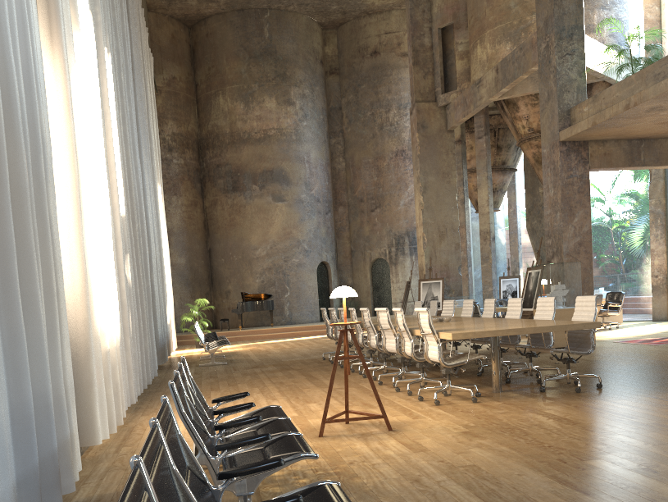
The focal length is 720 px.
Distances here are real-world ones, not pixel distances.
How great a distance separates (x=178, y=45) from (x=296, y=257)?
872cm

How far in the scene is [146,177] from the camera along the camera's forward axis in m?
15.0

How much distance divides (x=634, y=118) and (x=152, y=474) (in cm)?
1247

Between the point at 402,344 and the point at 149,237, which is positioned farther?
the point at 149,237

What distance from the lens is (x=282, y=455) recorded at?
3.59m

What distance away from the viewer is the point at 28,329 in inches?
155

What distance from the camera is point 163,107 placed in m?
26.6

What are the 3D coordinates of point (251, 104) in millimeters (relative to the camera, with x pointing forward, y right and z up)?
(26835, -2959, 5146)

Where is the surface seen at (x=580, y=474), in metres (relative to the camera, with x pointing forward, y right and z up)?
(4.29, 1.52, -1.37)

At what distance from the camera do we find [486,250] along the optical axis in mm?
20234

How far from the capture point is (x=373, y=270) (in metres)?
28.2

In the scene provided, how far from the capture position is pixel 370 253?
92.2 feet

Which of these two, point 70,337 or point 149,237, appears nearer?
point 70,337

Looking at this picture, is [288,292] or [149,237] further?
[288,292]

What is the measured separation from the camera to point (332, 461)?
16.7ft

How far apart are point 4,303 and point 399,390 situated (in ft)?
18.9

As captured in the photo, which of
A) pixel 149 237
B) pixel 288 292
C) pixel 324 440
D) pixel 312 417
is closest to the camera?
pixel 324 440

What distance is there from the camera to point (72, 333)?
5.94 metres

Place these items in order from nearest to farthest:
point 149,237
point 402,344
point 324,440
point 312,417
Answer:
point 324,440 < point 312,417 < point 402,344 < point 149,237

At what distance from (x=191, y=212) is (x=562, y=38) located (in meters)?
16.1

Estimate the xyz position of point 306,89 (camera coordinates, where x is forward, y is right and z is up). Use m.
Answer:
(27.67, -0.99, 5.83)

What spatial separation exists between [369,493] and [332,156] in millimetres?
25510

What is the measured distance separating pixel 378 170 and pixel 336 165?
6.59 feet
